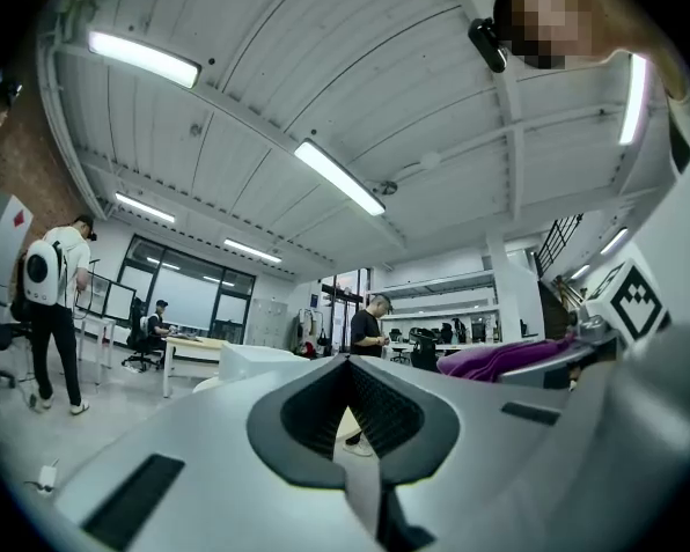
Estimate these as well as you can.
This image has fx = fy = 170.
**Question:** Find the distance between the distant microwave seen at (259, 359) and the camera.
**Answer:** 0.65 metres.

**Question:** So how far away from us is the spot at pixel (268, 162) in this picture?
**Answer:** 1.77 metres.

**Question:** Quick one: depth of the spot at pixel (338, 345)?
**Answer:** 6.42 metres.

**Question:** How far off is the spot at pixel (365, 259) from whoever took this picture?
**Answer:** 3.92 metres.

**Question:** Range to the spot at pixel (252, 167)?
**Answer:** 1.81 metres.

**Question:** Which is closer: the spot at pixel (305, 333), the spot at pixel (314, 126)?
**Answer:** The spot at pixel (314, 126).

